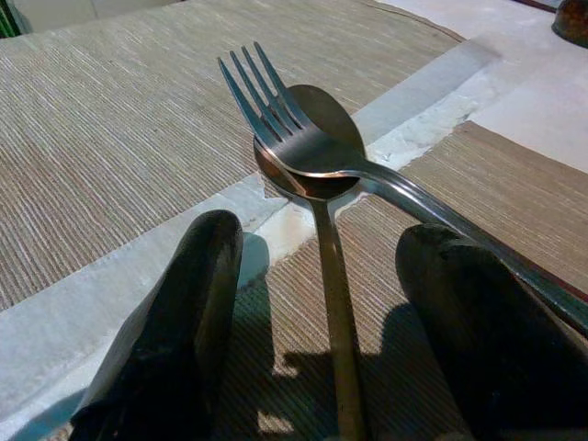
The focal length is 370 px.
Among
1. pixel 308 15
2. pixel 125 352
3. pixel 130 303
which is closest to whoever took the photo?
pixel 125 352

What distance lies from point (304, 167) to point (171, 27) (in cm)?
14.8

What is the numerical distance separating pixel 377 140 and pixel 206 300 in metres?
0.103

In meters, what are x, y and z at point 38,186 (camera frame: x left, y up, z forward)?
(0.082, 0.010, 0.117)

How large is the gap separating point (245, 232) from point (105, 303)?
4.1 centimetres

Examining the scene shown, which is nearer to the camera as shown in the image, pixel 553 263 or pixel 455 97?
pixel 553 263

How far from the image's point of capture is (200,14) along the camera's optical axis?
22.7 cm

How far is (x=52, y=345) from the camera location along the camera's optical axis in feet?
0.274

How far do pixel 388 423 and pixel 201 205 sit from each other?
0.078m

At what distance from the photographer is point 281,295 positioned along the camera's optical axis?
9.7 centimetres

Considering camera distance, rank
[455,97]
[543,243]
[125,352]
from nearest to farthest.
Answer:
[125,352] → [543,243] → [455,97]

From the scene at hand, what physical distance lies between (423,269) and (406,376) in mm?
26

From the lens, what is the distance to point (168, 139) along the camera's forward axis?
0.138 meters

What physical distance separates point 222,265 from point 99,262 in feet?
0.126

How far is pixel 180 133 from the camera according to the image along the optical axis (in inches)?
5.55

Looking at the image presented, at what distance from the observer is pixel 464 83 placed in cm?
18.8

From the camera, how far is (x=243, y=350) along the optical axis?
87mm

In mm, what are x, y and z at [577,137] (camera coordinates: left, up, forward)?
(-124, 35, 161)

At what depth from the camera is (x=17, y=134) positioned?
5.27 inches

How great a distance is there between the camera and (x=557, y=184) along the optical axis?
136mm

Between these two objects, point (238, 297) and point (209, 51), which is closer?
point (238, 297)

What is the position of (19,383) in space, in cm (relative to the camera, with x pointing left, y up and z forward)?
(5.8, -3.5, 7.8)

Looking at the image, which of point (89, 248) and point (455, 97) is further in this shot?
point (455, 97)
